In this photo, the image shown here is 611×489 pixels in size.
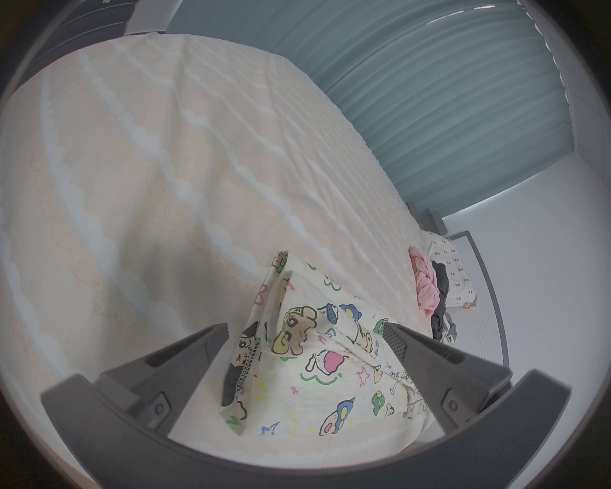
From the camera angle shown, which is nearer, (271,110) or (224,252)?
(224,252)

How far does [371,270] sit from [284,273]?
214 mm

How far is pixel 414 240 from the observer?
2.888 ft

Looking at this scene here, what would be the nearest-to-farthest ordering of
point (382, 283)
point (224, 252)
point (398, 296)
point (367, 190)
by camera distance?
point (224, 252), point (382, 283), point (398, 296), point (367, 190)

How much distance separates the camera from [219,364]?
0.092 meters

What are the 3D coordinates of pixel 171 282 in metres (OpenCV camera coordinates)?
(-0.089, 0.025, 0.090)

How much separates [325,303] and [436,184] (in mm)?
1836

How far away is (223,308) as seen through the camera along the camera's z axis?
0.364 ft

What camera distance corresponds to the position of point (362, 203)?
0.407 m

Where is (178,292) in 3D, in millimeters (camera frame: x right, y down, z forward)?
(-84, 32, 91)

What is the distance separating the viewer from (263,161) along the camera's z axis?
193 mm

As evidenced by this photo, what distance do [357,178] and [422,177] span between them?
1.265 m

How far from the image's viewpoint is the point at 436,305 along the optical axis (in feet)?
1.746

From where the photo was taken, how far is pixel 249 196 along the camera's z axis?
16.1 cm

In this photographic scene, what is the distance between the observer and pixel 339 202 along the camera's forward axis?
30.2 centimetres

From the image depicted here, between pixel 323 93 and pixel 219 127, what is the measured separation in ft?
3.316

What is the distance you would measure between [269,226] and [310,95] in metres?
0.714

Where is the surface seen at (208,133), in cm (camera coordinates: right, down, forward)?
(-10.6, -12.3, 14.5)

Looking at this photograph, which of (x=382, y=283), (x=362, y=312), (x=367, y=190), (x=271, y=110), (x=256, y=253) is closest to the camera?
(x=256, y=253)

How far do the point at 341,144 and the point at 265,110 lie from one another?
0.343m

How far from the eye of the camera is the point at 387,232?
1.589ft

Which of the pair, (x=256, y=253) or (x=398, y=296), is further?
(x=398, y=296)

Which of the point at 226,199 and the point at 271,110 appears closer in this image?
the point at 226,199
